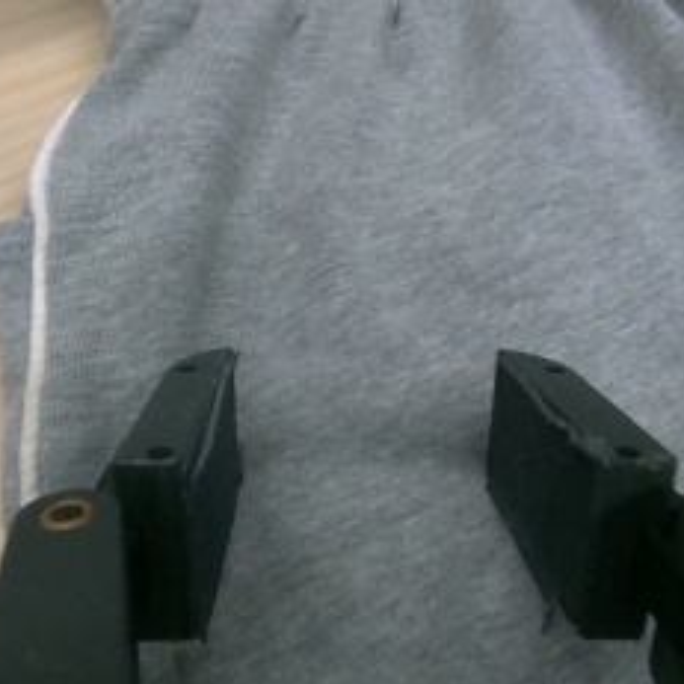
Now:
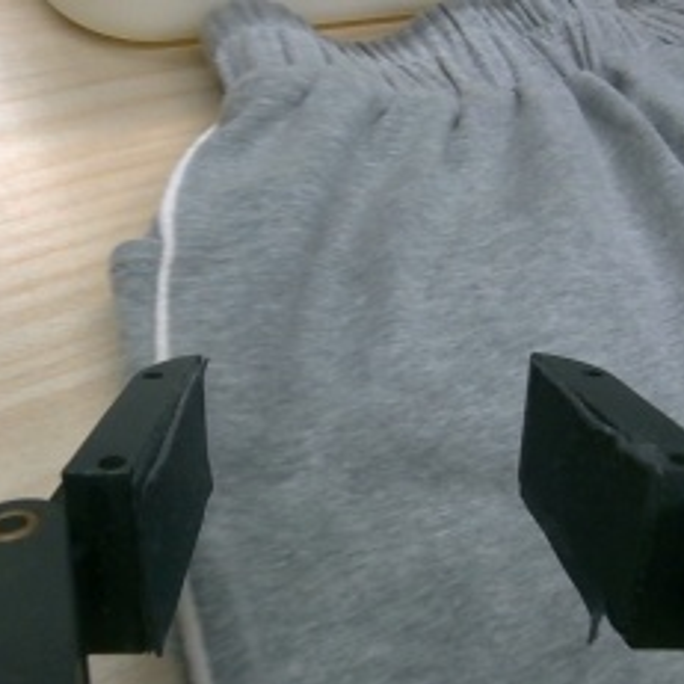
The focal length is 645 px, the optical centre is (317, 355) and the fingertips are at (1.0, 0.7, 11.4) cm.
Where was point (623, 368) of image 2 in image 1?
[627, 286]
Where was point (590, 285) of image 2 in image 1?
[575, 189]
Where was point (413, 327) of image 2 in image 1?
[357, 272]
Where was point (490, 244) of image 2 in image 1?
[447, 158]
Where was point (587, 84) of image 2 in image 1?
out of view
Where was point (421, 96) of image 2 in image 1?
out of view
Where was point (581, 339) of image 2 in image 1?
[568, 258]
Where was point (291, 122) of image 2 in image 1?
[183, 48]
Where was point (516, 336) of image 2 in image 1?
[485, 267]
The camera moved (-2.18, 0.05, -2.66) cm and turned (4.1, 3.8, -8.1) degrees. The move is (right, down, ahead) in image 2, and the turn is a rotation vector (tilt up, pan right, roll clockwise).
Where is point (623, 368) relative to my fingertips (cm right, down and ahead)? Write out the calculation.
In image 1: (627, 286)
Lens distortion: small
Corrected for the turn = (627, 286) rotated by (-4.1, -3.8, 8.1) degrees = (578, 374)
Shift in x = 578 - 623 = -45 px
Pixels from centre = 578 - 317 = 261 px
Depth = (focal length * move right - pixels from centre * move ahead) / shift = (645 * (-2.18) - 261 * (-2.66)) / (-45) = (-1406.1 - (-694.26)) / (-45) = -711.84 / (-45) = 15.8 cm
Right of the camera = (x - centre x) * depth / focal length = (623 - 317) * 15.8 / 645 = 7.5 cm
Down from the camera = (y - centre y) * depth / focal length = (368 - 355) * 15.8 / 645 = 0.3 cm
Offset = (right, down, depth) - fingertips = (7.5, 0.3, 15.8) - (1.0, 0.7, 11.4) = (6.5, -0.4, 4.4) cm
Is that point where the fingertips would close? no
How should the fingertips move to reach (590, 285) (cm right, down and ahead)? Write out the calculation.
In image 1: (575, 189)
Lens distortion: small
Corrected for the turn = (575, 189) rotated by (-4.1, -3.8, 8.1) degrees = (540, 274)
Shift in x = 540 - 590 = -50 px
Pixels from centre = 540 - 317 = 223 px
Depth = (focal length * move right - pixels from centre * move ahead) / shift = (645 * (-2.18) - 223 * (-2.66)) / (-50) = (-1406.1 - (-593.18)) / (-50) = -812.92 / (-50) = 16.3 cm
Right of the camera = (x - centre x) * depth / focal length = (590 - 317) * 16.3 / 645 = 6.9 cm
Down from the camera = (y - centre y) * depth / focal length = (285 - 355) * 16.3 / 645 = -1.8 cm
Offset = (right, down, depth) - fingertips = (6.9, -1.8, 16.3) - (1.0, 0.7, 11.4) = (5.9, -2.5, 4.9) cm
Is that point where the fingertips would close? no
